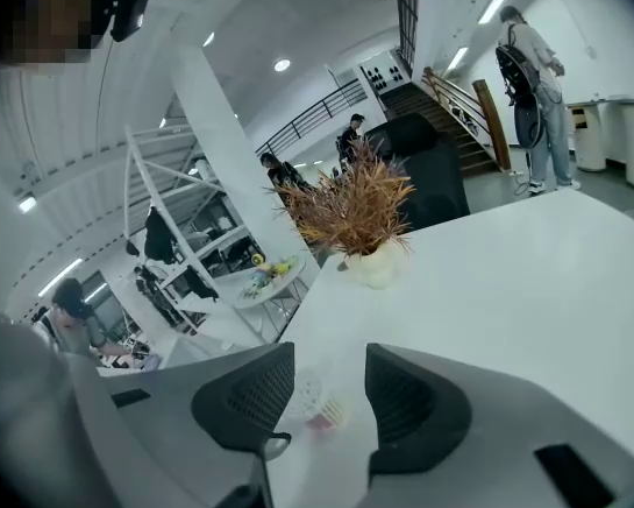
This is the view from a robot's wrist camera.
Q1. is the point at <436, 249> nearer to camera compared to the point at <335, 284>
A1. yep

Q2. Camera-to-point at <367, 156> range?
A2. 22 centimeters

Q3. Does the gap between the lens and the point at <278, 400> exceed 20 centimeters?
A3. nope

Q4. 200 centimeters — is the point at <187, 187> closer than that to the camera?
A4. yep

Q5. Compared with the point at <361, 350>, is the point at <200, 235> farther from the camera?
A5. yep

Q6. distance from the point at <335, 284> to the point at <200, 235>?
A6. 165 centimeters

